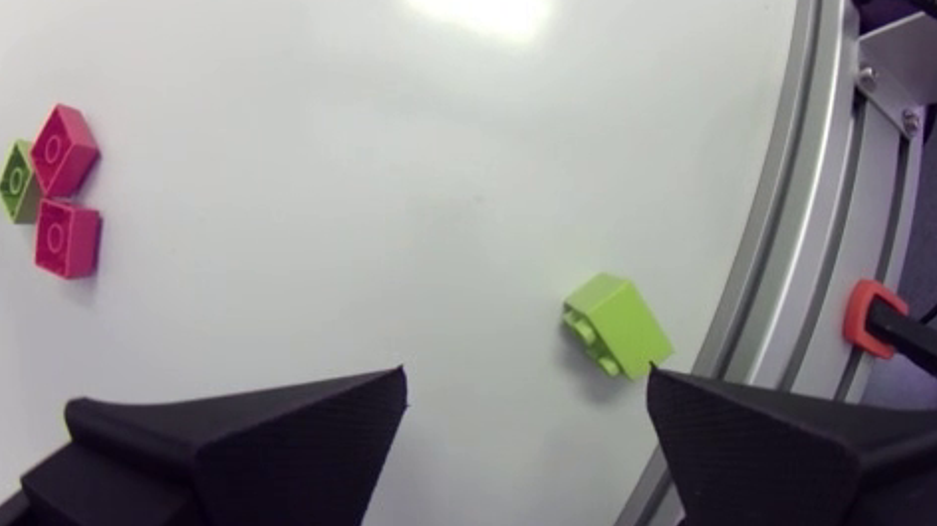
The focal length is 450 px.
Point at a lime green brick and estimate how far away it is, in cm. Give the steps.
Location: (618, 322)
Edges: (586, 350), (646, 304)
Span in the image = sqrt((646 - 586)^2 + (350 - 304)^2) = 76 px
True span ≈ 2.6 cm
Distance from the camera = focal length * true span / span in the image = 450 * 2.6 / 76 = 15.4 cm
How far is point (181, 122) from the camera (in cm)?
14.5
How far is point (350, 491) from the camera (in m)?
0.076
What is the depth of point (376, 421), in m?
0.089
